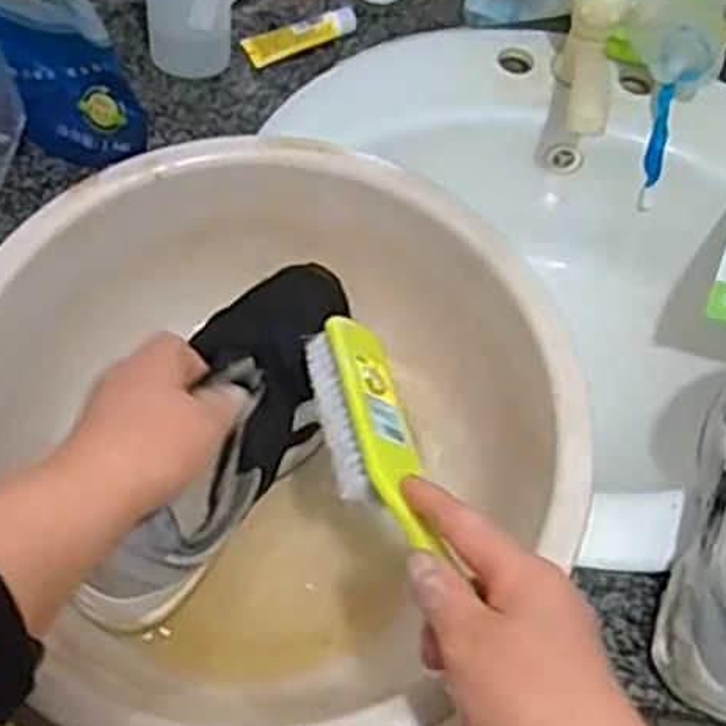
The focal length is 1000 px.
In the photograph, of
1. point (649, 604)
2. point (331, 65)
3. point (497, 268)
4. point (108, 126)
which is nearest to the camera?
point (497, 268)

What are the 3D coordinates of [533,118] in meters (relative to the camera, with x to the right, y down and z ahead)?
(0.136, -0.196, 0.798)

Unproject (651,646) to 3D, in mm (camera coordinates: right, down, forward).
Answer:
(163, 161, 593)

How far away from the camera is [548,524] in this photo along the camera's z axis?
0.49m

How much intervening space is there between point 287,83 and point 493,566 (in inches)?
19.80

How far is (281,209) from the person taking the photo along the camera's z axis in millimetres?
591

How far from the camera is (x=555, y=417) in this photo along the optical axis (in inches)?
20.46

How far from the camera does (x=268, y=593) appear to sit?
22.73 inches

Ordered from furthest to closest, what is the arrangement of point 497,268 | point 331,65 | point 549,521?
point 331,65 → point 497,268 → point 549,521

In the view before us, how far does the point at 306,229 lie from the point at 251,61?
259mm

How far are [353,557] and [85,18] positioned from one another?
1.193 ft

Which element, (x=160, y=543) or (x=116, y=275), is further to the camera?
(x=116, y=275)

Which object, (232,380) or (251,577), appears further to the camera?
(251,577)

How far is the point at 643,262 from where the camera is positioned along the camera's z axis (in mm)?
836

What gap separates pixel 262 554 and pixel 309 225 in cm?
19.6

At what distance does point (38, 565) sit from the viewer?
362mm

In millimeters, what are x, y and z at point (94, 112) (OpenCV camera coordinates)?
(-189, -177, 684)

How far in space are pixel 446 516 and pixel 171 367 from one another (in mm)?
142

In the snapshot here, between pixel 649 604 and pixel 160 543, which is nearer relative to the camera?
pixel 160 543

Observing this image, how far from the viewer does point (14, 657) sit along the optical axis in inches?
14.08

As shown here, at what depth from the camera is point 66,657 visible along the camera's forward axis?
0.52m

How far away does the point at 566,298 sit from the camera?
0.85 m

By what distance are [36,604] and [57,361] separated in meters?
0.23
